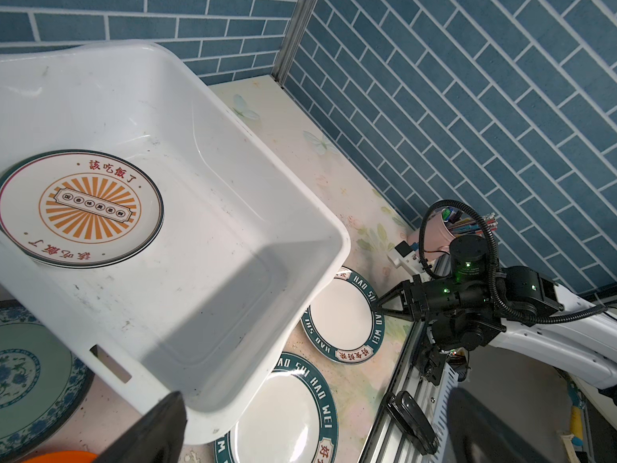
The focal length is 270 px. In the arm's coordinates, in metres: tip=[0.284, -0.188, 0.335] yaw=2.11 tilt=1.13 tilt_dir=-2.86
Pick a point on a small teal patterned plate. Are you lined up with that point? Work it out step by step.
Small teal patterned plate: pixel (2, 378)
Spot straight below the gripper: (213, 427)
Error right in the picture ≈ -0.195 m
Error up in the picture ≈ 0.044 m
Picture right, in the arm's axes = (cos(yaw), sin(yaw)) = (cos(2.11), sin(2.11)) = (-0.513, 0.858)
Picture up, in the arm's axes = (-sin(yaw), cos(yaw)) = (-0.858, -0.513)
Move = error right * picture right + error up * picture up = -0.195 * (-0.513, 0.858) + 0.044 * (-0.858, -0.513) = (0.062, -0.190) m
Goal = tip + move = (0.284, -0.188) + (0.062, -0.190) = (0.346, -0.378) m
Distance to move = sqrt(0.062^2 + (-0.190)^2) = 0.200 m
Lined up (within 0.02 m)? 0.200 >= 0.02, so no
